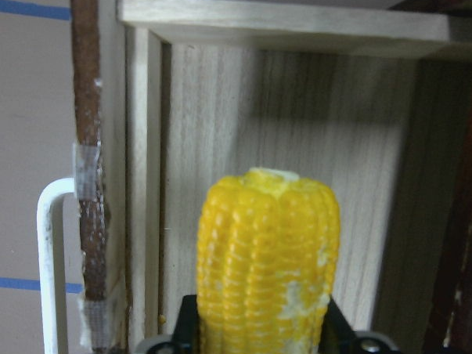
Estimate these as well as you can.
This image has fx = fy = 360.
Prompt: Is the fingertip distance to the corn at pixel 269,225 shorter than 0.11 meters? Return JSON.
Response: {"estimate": true}

